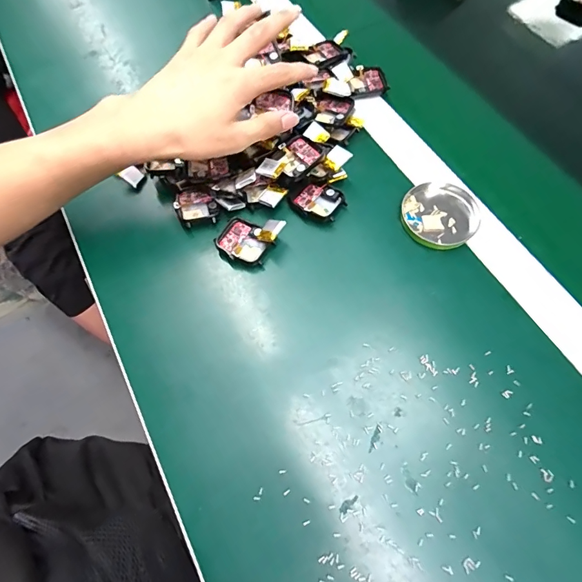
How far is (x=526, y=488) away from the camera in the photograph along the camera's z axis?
25.8 cm

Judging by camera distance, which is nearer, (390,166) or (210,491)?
(210,491)

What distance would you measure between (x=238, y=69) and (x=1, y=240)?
231mm

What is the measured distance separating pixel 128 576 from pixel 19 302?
1.067 meters

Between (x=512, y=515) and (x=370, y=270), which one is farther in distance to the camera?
(x=370, y=270)

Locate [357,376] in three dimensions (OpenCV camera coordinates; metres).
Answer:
(0.050, 0.064, 0.292)

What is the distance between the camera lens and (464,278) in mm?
323

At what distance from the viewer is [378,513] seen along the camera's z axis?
0.836 feet

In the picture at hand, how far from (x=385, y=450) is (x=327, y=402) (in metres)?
0.050

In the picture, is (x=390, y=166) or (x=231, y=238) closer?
(x=231, y=238)

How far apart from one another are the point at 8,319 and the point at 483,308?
1.241 m

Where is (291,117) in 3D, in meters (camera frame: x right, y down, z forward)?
(0.000, -0.148, 0.332)

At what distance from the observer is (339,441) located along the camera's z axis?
0.273 metres

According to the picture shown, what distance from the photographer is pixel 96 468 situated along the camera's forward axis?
1.293 ft

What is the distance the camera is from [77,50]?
45.5cm

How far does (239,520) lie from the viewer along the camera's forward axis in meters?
0.255

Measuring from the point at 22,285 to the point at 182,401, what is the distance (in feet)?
3.576

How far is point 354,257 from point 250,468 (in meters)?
0.186

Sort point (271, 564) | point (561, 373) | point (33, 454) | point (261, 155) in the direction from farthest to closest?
point (33, 454)
point (261, 155)
point (561, 373)
point (271, 564)

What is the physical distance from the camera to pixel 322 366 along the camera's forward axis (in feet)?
0.971

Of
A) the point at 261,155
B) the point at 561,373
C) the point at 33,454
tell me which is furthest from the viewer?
the point at 33,454

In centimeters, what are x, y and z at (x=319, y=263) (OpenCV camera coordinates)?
(2.5, -2.4, 33.6)

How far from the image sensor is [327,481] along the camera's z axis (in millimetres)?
263
